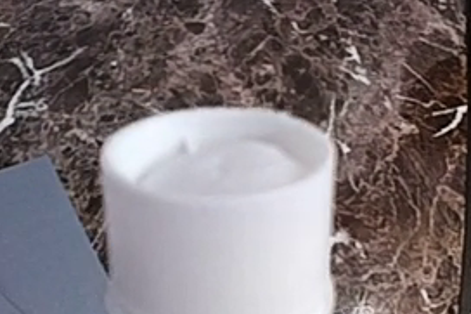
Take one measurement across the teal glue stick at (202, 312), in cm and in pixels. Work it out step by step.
Physical size ≈ 2.1 cm
Opposite edges: (108, 312), (331, 312)
Size in the image = 331 − 108 = 223 px
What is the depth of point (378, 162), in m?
0.424
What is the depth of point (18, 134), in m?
0.385
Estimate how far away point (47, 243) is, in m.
0.336
